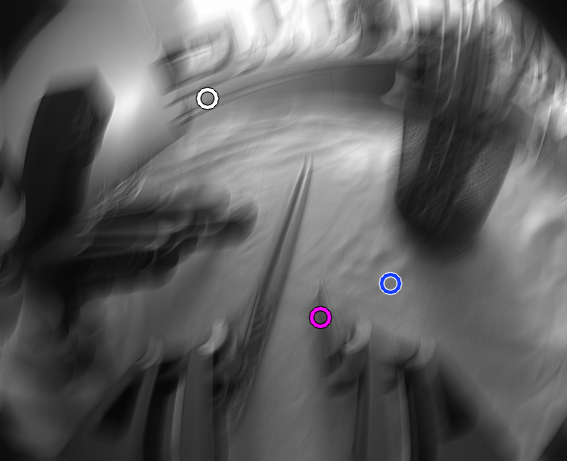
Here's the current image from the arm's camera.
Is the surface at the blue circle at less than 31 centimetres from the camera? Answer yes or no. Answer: Yes.
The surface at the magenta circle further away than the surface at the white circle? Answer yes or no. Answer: No.
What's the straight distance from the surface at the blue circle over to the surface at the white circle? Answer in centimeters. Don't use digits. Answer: Seventy-four centimetres.
